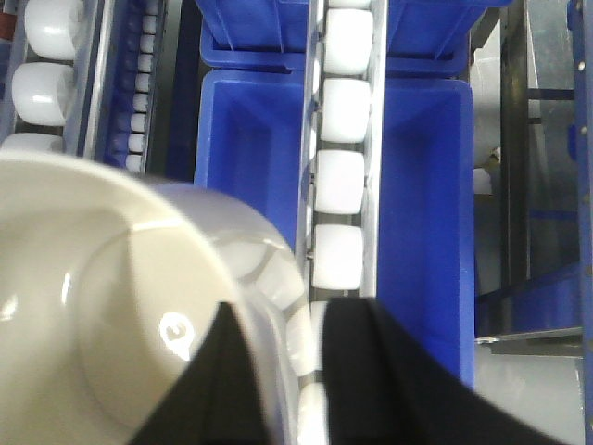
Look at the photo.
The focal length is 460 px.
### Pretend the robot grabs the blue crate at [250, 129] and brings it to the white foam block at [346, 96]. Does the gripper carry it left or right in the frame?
Right.

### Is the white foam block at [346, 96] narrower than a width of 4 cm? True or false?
True.

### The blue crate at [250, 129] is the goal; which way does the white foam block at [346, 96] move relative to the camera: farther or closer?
Farther.

